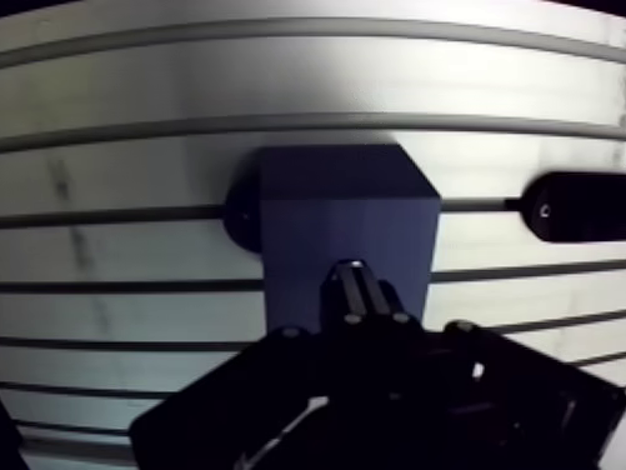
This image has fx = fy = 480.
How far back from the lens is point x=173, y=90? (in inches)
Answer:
9.0 in
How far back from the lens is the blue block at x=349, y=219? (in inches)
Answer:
7.7 in
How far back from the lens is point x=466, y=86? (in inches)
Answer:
9.5 in
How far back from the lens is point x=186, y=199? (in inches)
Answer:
10.2 in
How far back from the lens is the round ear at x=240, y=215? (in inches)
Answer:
9.9 in
